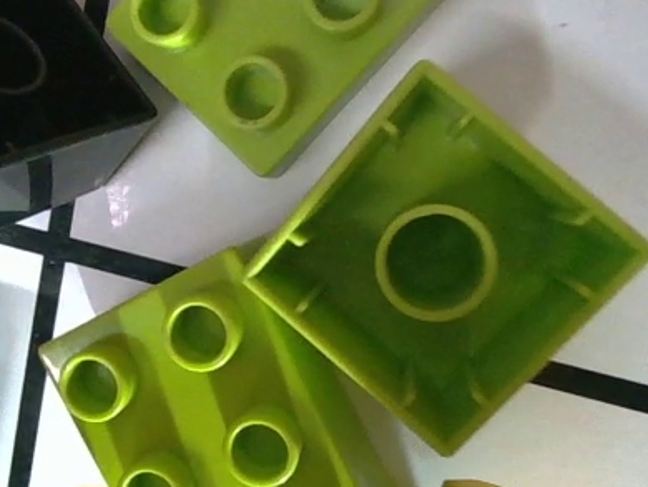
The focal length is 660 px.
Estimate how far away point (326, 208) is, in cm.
8.3
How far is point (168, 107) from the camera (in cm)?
9.8
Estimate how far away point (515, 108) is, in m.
0.09
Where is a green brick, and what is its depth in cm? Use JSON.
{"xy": [446, 255], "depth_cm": 8.1}
